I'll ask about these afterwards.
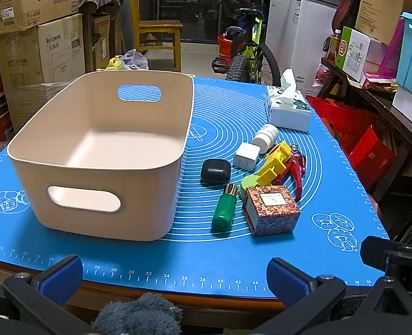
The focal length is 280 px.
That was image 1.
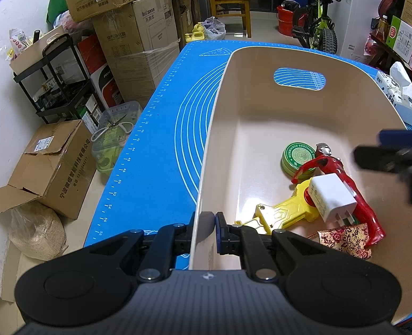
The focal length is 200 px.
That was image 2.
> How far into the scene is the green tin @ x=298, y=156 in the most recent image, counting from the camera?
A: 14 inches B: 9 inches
B
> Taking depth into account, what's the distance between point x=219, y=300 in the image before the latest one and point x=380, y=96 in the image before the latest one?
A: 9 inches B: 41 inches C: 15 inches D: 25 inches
B
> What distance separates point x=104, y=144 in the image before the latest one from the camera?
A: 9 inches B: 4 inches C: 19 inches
C
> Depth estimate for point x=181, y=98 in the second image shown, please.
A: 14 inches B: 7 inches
A
